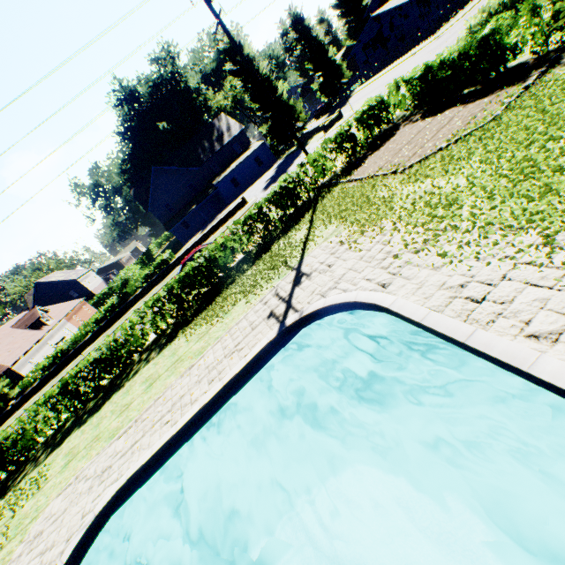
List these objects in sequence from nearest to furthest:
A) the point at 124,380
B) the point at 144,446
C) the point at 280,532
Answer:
1. the point at 280,532
2. the point at 144,446
3. the point at 124,380

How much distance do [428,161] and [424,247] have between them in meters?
4.90

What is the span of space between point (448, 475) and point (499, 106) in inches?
430

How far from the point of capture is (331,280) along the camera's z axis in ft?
26.2

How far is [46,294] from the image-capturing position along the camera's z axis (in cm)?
5556

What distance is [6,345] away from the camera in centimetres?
3416

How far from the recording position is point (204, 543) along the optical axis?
26.4 feet

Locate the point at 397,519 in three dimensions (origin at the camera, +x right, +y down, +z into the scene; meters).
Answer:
(2.27, 4.67, 5.56)

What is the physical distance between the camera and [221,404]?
768 cm

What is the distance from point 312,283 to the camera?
855 cm

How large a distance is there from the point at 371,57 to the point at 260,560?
213 feet

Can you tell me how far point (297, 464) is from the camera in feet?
26.1

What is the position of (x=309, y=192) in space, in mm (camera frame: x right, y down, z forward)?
(1512, -5080, 15859)

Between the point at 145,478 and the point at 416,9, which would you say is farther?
the point at 416,9

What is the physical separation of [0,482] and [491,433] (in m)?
20.9

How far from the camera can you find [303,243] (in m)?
11.5

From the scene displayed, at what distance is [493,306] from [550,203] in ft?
8.09

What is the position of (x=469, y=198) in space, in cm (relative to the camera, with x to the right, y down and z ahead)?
(444, -201, 672)

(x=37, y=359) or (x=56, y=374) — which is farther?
(x=37, y=359)

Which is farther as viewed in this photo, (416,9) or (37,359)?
(416,9)

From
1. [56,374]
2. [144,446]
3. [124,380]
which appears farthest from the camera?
[56,374]

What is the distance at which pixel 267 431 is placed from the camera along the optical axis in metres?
8.41

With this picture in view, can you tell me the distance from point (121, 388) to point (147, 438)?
5784mm
